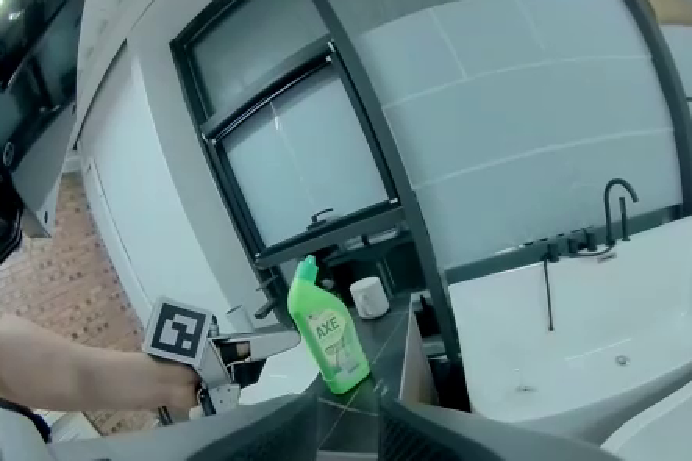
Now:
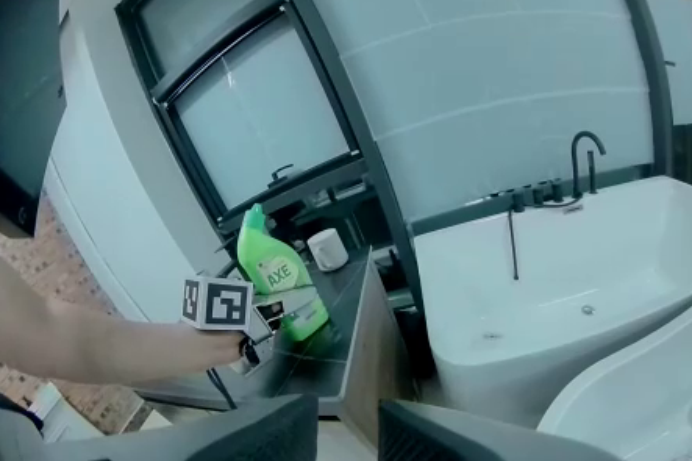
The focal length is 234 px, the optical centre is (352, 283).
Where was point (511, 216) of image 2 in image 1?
[546, 266]
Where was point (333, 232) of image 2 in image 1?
[376, 280]
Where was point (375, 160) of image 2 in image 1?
[413, 208]
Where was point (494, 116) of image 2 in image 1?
[528, 166]
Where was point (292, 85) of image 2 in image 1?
[336, 133]
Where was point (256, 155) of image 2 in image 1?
[298, 198]
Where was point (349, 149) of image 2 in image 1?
[388, 197]
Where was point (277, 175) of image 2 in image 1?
[316, 218]
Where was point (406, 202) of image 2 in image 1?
[441, 249]
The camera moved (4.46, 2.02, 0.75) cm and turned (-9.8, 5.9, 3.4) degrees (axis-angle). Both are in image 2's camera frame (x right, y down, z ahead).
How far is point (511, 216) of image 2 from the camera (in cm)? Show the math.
In image 1: (546, 266)
Lens distortion: too large to triangulate
Depth ≈ 87.6 cm
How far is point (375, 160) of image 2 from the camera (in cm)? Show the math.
In image 1: (413, 208)
Lens distortion: too large to triangulate
Depth ≈ 92.7 cm
